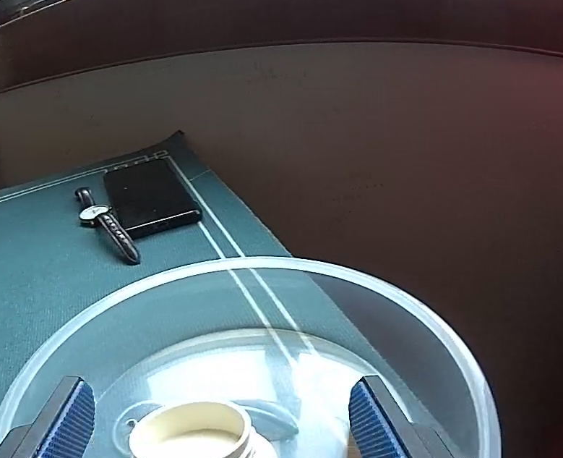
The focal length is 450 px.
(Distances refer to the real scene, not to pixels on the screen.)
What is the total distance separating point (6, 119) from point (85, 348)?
24.04 inches

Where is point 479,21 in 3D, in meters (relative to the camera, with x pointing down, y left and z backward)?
(-0.224, -0.218, -0.409)

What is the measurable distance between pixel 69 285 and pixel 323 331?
19.8cm

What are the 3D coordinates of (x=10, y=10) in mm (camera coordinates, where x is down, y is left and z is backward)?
(-411, 470, -625)

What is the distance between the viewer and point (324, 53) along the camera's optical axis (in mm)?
479

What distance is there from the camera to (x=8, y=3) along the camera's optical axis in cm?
62.0

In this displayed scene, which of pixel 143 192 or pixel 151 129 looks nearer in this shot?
pixel 143 192

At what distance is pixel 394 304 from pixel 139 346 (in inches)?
5.76

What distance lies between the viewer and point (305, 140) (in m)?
0.534

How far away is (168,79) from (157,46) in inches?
1.82

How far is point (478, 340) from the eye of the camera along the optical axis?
1.904ft

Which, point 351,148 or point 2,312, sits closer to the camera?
point 2,312

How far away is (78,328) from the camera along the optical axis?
22.1 cm

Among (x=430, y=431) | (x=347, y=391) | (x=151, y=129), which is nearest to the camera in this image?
(x=430, y=431)

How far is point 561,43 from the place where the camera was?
1.275 ft

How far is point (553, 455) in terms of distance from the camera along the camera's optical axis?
48.4cm

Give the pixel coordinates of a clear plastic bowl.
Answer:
(448, 340)

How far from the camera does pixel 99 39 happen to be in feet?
1.749
